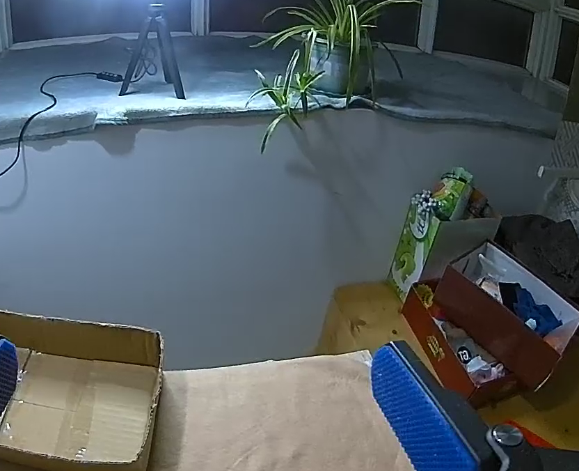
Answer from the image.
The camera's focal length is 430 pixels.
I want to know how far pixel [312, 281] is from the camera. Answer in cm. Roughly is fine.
99 cm

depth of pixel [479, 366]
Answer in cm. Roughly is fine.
75 cm

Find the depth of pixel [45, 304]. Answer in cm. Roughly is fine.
83 cm

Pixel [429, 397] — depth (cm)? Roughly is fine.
10 cm

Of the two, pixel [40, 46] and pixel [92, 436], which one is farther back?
Pixel [40, 46]

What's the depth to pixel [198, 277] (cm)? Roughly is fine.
89 cm

